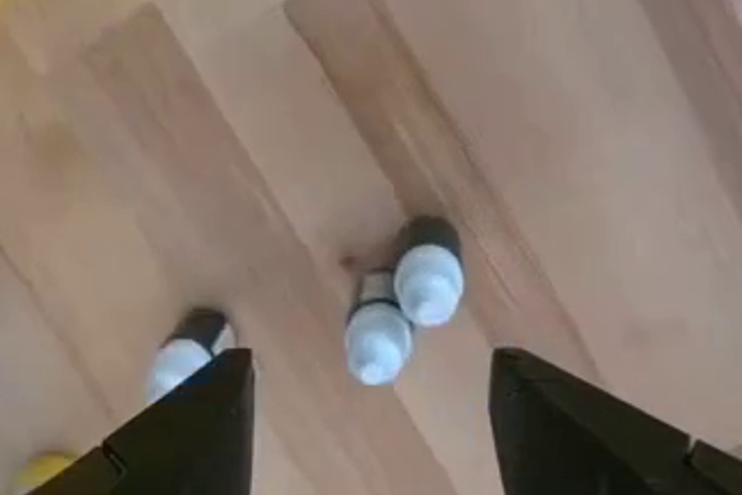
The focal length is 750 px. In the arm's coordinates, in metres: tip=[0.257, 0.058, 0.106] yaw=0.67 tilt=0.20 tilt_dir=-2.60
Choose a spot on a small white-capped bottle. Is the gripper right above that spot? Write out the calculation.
Small white-capped bottle: pixel (429, 264)
Where the gripper would land: (432, 200)
Error right in the picture ≈ 0.002 m
Error up in the picture ≈ -0.009 m
Picture right, in the arm's axes = (cos(yaw), sin(yaw)) = (cos(0.67), sin(0.67)) = (0.784, 0.621)
Picture up, in the arm's axes = (-sin(yaw), cos(yaw)) = (-0.621, 0.784)
Move = error right · picture right + error up · picture up = 0.002 · (0.784, 0.621) + (-0.009) · (-0.621, 0.784) = (0.007, -0.006) m
Goal = tip + move = (0.257, 0.058) + (0.007, -0.006) = (0.264, 0.052) m
Distance to move = √(0.007² + (-0.006)²) = 0.009 m
Lined up (within 0.02 m)? 0.009 < 0.02, so yes
